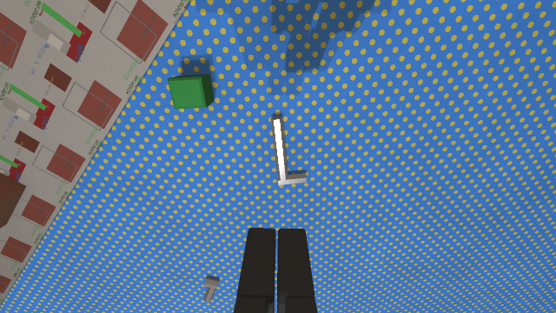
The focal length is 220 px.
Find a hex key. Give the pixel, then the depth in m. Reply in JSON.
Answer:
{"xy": [281, 155], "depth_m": 0.191}

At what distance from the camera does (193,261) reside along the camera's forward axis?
25.4 centimetres

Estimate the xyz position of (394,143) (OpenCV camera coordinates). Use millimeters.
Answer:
(105, -11, 198)

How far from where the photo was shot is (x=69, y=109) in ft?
2.89

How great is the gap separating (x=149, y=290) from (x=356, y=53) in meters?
0.34

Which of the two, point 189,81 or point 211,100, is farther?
point 211,100

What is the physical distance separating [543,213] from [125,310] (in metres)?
0.51

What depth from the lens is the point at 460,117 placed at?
0.19 m

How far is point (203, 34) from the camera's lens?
158mm

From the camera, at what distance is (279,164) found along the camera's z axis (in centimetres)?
19.5

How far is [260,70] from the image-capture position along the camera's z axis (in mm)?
169

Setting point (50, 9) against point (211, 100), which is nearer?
point (211, 100)

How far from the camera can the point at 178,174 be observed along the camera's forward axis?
206 mm

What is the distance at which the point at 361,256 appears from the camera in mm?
257

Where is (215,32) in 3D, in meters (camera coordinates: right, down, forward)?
(-0.045, -0.089, 0.158)

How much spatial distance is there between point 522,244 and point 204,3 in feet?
1.33

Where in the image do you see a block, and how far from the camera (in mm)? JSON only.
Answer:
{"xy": [191, 90], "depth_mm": 150}

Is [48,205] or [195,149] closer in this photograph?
[195,149]

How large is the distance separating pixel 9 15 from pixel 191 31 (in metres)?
1.10
